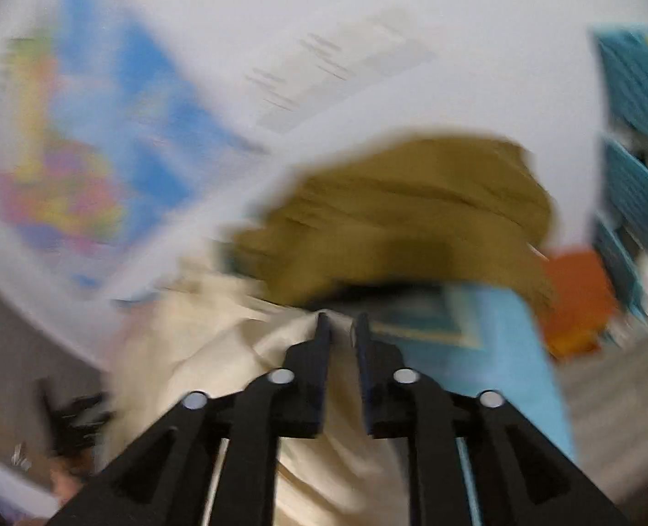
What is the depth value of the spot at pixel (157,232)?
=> 404 millimetres
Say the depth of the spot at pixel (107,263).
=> 458 millimetres
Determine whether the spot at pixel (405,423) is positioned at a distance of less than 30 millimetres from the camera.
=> no
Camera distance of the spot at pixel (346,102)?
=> 266 millimetres
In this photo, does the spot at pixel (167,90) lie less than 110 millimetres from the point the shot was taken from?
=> no
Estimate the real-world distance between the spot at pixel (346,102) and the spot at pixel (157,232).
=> 348 millimetres
